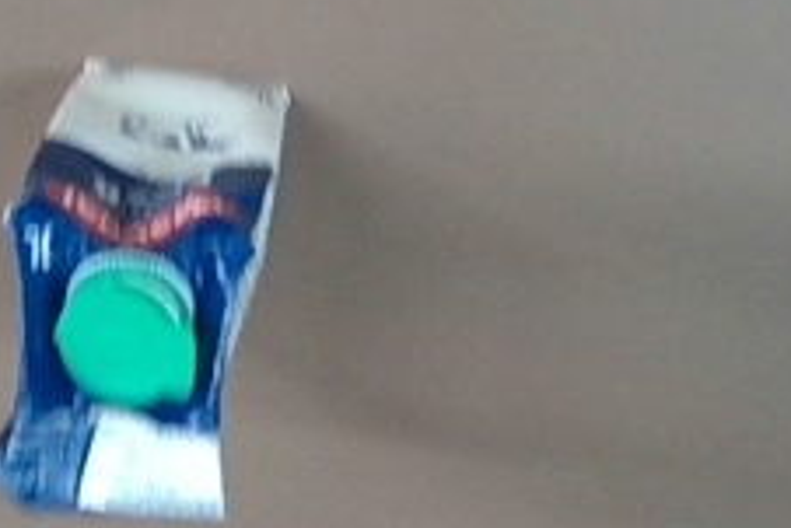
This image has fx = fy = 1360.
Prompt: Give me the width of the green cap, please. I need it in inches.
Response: 1.3 in.

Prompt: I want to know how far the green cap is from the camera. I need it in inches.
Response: 12.6 in.

